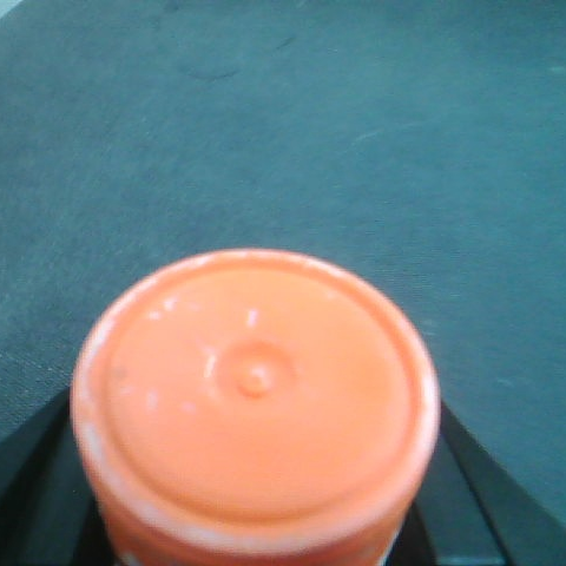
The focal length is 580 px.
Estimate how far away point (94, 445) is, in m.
0.071
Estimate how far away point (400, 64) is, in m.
0.477
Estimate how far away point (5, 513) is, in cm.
7.3
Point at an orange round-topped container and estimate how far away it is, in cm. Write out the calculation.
Pixel: (256, 392)
Endpoints: (72, 407), (438, 407)
Size in the image = 438 - 72 = 366 px
Physical size ≈ 4.7 cm
Depth = focal length · physical size / size in the image = 580 · 4.7 / 366 = 7.4 cm
